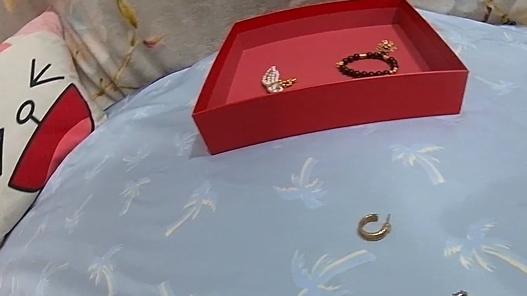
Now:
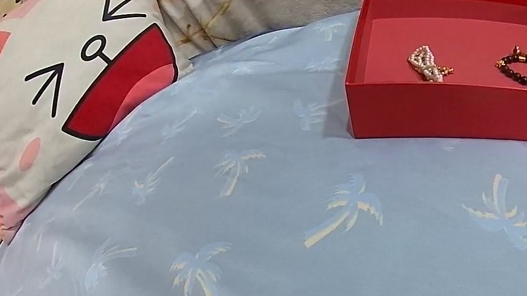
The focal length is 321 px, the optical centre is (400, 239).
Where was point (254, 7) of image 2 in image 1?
[151, 55]
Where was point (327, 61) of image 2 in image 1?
hidden
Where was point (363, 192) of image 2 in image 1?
[208, 192]
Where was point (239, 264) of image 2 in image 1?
[127, 256]
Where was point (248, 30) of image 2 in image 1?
[148, 77]
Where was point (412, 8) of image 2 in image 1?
[275, 33]
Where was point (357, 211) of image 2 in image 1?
[200, 206]
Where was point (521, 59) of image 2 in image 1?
[362, 56]
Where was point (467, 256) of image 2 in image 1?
[268, 221]
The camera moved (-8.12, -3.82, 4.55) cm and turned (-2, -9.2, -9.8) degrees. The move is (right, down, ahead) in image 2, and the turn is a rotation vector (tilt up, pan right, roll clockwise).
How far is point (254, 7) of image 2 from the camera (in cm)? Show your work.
In image 1: (151, 55)
Lens distortion: too large to triangulate
Estimated depth ≈ 33.7 cm
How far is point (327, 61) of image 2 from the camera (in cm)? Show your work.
In image 1: hidden, so can't triangulate
Estimated depth ≈ 30.1 cm
